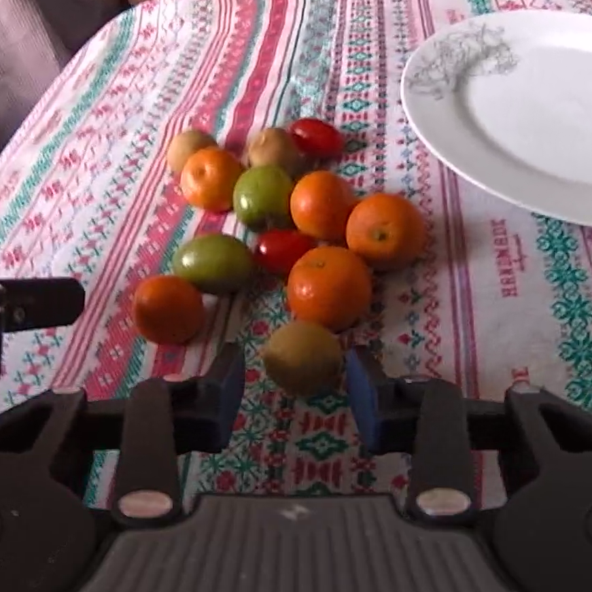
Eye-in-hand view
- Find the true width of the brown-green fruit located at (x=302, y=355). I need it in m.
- ~0.026 meters.
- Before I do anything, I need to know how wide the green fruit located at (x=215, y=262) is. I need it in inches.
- ~1.2 inches.
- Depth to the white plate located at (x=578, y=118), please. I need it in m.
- ~0.239 meters.
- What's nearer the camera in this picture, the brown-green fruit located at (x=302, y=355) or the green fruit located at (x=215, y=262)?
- The brown-green fruit.
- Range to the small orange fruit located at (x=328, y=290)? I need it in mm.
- ~183 millimeters.
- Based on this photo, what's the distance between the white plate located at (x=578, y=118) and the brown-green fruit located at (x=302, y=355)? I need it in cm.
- ~19.8 centimeters.
